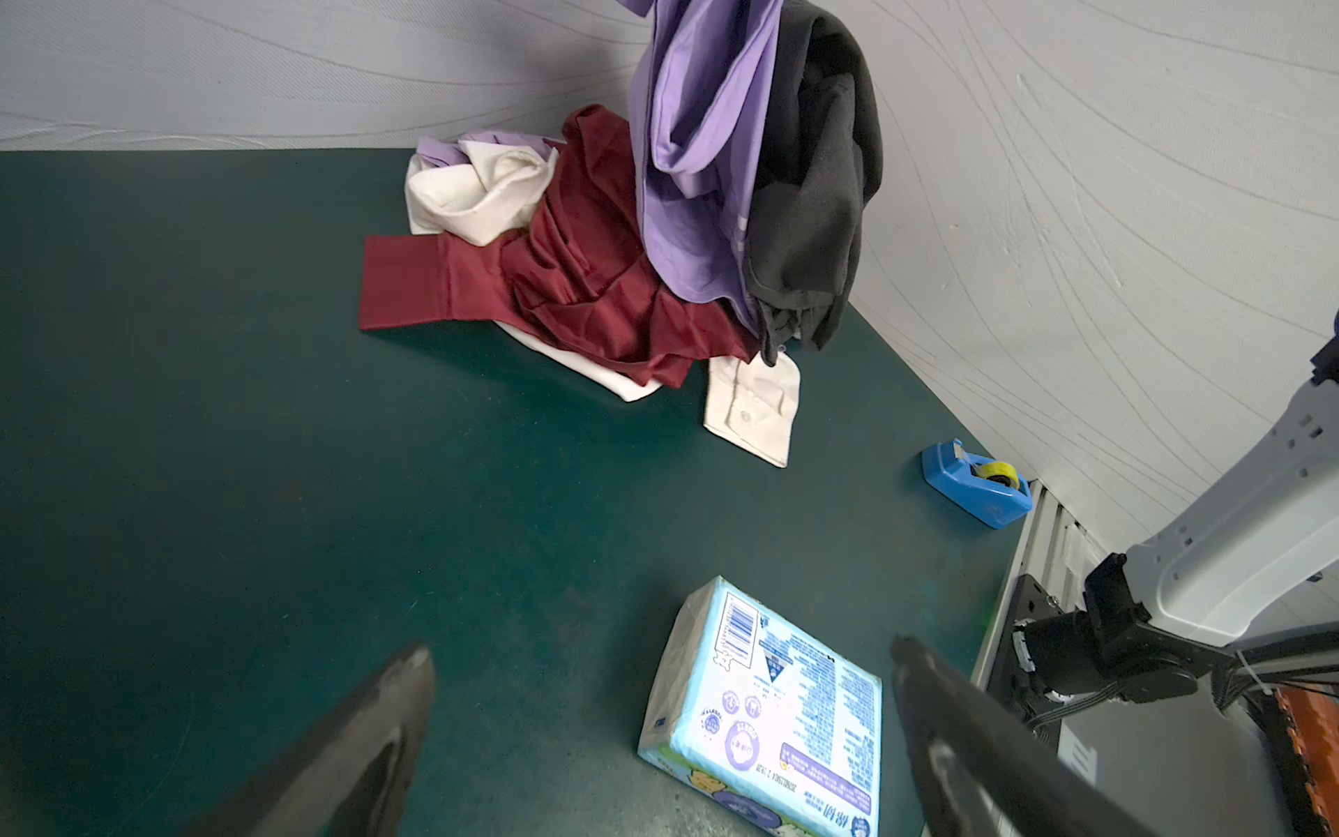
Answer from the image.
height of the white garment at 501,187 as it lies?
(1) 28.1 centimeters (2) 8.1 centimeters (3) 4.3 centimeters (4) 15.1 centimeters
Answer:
2
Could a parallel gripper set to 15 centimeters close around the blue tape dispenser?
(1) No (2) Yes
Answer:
2
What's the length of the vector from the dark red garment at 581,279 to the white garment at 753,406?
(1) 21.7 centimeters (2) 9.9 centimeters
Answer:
1
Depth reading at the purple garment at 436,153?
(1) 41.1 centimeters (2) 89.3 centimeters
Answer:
1
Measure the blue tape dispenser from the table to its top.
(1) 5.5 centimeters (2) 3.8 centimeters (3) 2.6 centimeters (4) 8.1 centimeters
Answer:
1
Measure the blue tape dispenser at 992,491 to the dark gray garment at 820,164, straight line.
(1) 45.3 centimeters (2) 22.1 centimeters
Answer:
1
